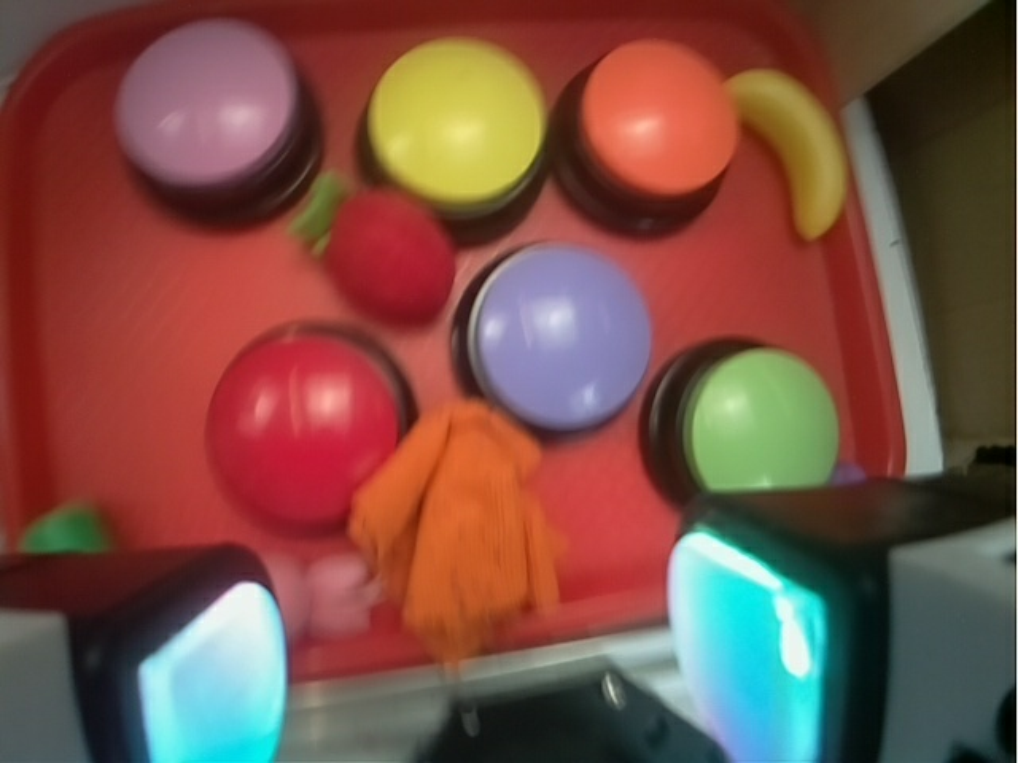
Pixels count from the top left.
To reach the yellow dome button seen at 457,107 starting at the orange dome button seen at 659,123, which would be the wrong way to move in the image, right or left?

right

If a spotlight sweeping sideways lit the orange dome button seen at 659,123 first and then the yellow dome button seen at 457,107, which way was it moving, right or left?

left

